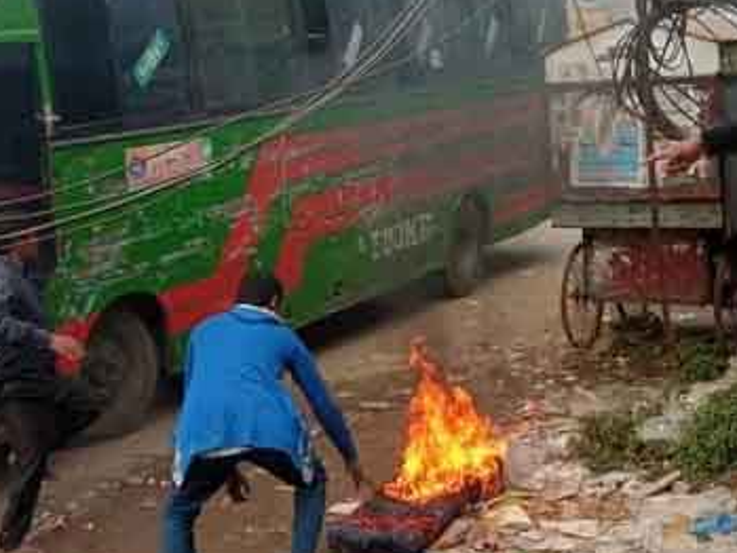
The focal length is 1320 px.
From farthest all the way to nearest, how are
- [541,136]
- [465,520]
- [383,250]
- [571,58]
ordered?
[541,136], [383,250], [571,58], [465,520]

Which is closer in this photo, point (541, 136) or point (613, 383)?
point (613, 383)

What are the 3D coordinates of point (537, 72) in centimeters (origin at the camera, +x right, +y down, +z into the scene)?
(172, -207, 1340)

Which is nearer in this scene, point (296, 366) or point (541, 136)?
point (296, 366)

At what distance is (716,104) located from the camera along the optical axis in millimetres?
8248

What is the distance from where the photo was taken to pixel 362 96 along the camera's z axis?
10.2m

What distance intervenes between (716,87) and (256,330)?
4.44 metres

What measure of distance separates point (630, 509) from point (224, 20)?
4.39 m

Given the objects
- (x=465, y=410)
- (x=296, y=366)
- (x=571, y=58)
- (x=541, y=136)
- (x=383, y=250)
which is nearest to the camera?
(x=296, y=366)

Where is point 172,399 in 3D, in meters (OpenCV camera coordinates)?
(-1.32, 0.83, 8.91)

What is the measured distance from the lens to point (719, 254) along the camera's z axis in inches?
333

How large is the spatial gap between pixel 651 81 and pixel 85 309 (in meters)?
3.42

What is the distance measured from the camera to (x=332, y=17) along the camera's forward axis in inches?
392

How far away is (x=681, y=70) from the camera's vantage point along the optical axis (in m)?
8.40

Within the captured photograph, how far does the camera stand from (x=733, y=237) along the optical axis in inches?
335

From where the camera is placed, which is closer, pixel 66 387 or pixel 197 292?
pixel 66 387

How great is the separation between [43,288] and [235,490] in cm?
225

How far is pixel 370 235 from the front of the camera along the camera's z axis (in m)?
10.4

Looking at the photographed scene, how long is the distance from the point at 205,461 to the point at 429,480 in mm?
1803

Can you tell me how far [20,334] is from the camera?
5869 mm

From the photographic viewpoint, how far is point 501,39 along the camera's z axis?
12682mm

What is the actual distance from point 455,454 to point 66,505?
1.99m

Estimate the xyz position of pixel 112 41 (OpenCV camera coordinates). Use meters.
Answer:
(-1.49, -1.38, 7.68)
